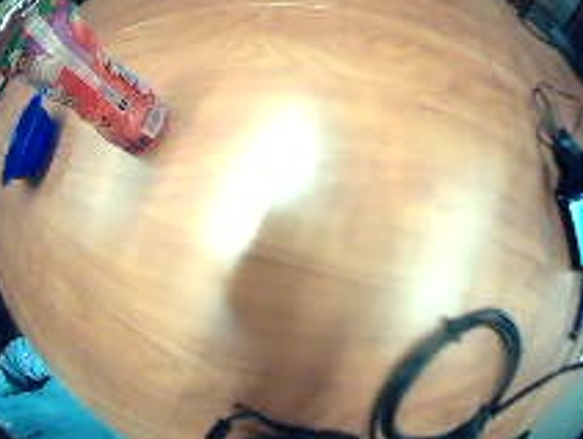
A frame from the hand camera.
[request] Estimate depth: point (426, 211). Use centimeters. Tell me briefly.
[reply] Maybe 13.0 cm.
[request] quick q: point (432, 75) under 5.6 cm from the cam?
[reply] No.
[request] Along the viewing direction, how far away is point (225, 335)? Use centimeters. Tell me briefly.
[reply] That's 13.2 cm.
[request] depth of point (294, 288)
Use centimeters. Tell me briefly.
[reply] Point (294, 288) sits about 13.3 cm away.
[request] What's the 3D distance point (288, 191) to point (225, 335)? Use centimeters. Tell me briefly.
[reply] Looks like 11.1 cm.
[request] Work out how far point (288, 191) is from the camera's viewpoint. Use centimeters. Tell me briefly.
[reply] Around 14.2 cm.
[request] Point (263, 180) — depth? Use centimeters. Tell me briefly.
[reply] 14.4 cm, roughly.
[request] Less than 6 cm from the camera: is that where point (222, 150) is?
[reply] No.
